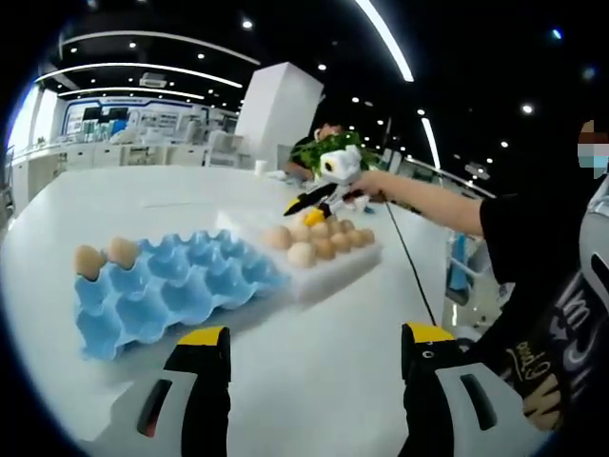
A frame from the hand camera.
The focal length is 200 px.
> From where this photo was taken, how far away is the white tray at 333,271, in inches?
11.3 in from the camera.
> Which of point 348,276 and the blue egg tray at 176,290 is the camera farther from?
Point 348,276 lies farther out.
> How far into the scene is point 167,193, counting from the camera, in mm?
Close to 453 mm.
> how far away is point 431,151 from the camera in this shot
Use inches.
Maybe 186.8 in.
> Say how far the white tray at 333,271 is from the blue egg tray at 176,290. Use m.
I get 0.208 m.
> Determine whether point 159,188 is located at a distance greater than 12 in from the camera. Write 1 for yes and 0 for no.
1
